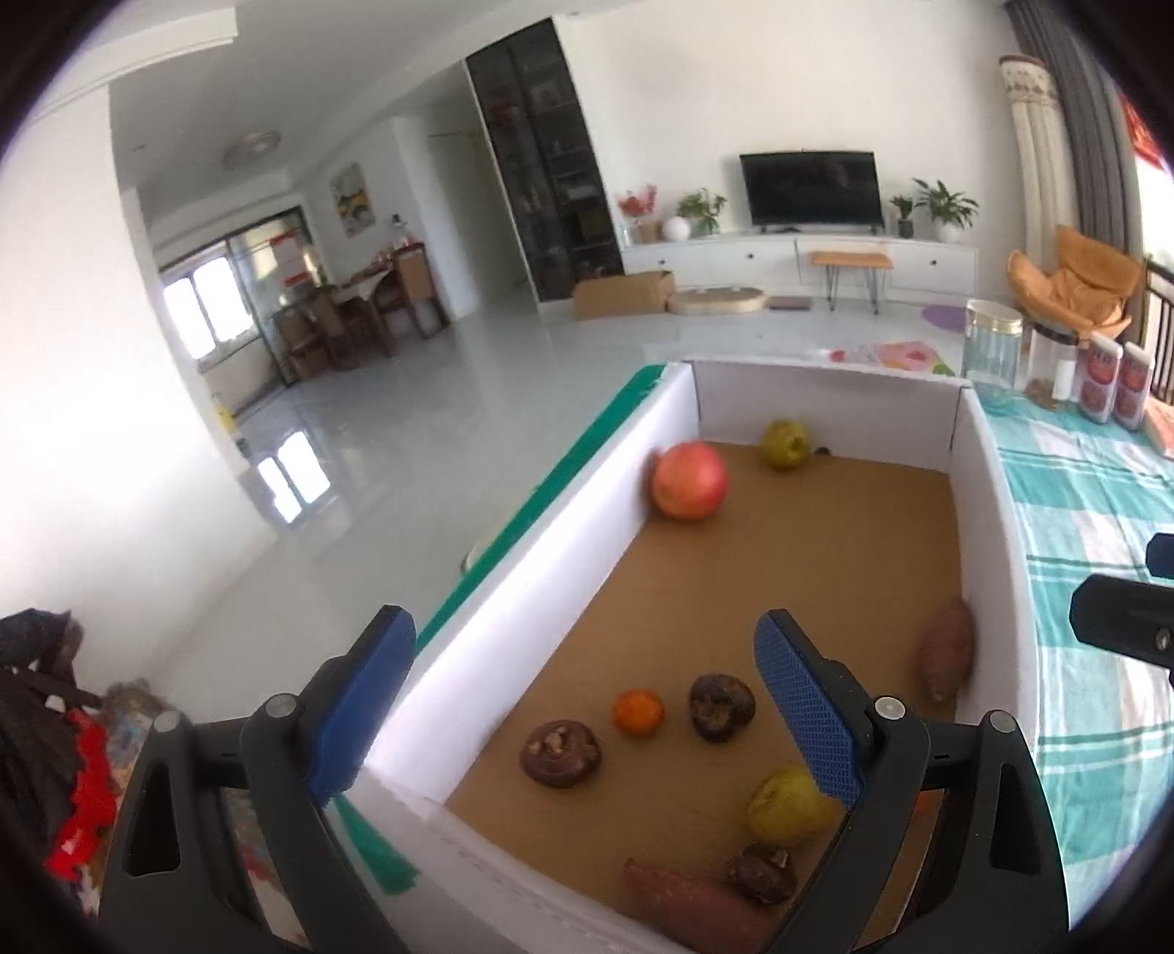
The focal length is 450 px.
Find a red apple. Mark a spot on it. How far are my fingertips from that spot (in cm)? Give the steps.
Where the fingertips would meet: pixel (580, 603), depth ≈ 13.1 cm
Red apple: pixel (689, 481), depth ≈ 36.4 cm
Ahead = object depth - fingertip depth = 36.4 - 13.1 = 23.3 cm
Right of the fingertips ≈ 8.9 cm
Down from the fingertips ≈ -3.8 cm
Distance = √(ahead² + right² + down²) = √(23.3² + 8.9² + (-3.8)²) = 25.2 cm
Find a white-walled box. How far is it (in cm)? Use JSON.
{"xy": [529, 580], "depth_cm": 28.7}
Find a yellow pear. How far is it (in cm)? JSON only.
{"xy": [788, 806], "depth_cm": 16.5}
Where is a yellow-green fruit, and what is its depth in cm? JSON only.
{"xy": [784, 442], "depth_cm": 40.5}
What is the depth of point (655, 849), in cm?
19.2
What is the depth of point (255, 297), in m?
3.834
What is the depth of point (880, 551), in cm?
31.5
